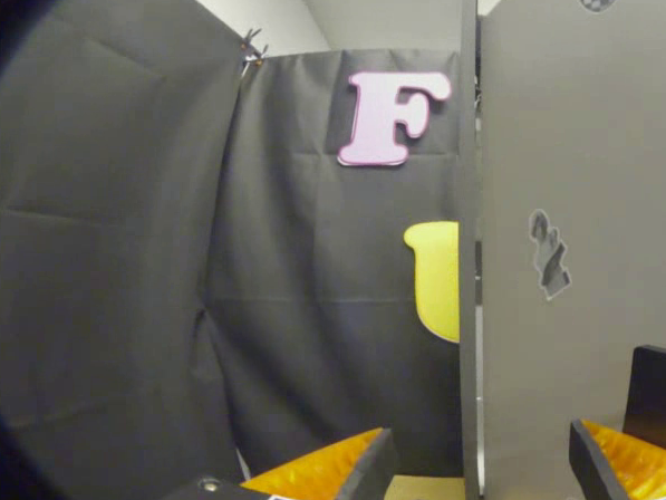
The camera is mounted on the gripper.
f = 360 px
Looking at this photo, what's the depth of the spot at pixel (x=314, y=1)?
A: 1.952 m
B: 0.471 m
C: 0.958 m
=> A: 1.952 m
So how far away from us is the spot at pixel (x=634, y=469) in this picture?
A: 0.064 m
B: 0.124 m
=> A: 0.064 m
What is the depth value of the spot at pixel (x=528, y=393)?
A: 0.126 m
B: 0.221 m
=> B: 0.221 m
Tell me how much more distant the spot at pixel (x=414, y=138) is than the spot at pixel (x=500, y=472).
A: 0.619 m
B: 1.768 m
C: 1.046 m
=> A: 0.619 m
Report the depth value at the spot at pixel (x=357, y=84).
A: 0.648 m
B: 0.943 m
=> B: 0.943 m
